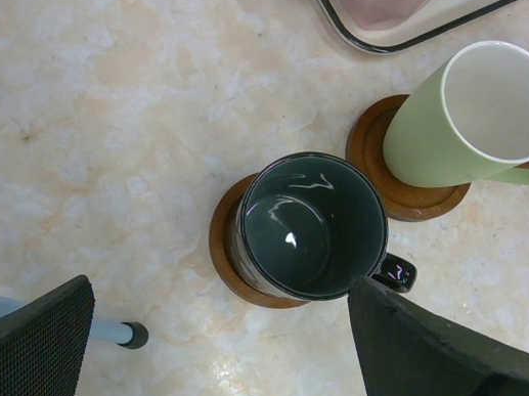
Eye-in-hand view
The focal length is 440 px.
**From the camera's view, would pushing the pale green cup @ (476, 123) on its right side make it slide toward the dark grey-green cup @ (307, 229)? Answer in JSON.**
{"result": "yes"}

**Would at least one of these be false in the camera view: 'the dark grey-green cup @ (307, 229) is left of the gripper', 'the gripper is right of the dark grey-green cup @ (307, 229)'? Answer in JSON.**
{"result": "yes"}

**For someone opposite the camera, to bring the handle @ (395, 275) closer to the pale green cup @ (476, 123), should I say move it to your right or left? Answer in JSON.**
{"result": "left"}

